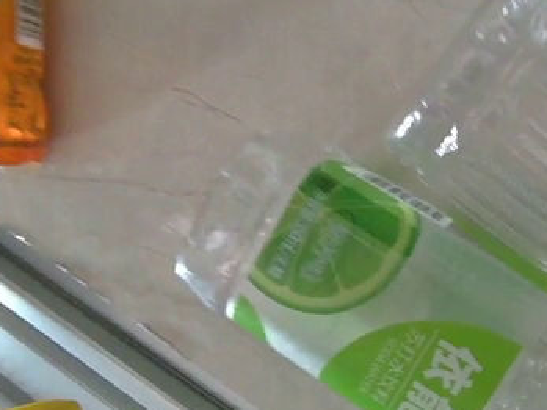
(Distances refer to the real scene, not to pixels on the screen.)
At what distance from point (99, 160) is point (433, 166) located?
13.7cm

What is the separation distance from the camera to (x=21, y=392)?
0.29 meters

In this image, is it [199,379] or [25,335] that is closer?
[199,379]

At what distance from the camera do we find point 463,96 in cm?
20.0

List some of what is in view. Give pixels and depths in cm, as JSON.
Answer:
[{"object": "green-label bottle", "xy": [384, 321], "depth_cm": 15.8}]

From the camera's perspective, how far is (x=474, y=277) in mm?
151

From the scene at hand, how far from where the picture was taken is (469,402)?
15.1 centimetres

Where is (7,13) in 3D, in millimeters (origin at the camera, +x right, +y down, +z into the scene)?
(-94, -69, 230)

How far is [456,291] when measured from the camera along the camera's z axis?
15.1 cm

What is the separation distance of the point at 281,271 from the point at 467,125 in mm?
83

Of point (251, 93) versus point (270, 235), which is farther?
point (251, 93)

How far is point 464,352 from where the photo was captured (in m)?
0.15

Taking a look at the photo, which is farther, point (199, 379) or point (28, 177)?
point (28, 177)

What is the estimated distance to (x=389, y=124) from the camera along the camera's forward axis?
0.21 m

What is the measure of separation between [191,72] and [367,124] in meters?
0.07

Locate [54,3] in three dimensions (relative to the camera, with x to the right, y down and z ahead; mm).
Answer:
(-90, -84, 265)

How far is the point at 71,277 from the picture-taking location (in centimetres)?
27.0

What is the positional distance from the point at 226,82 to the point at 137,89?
0.04m
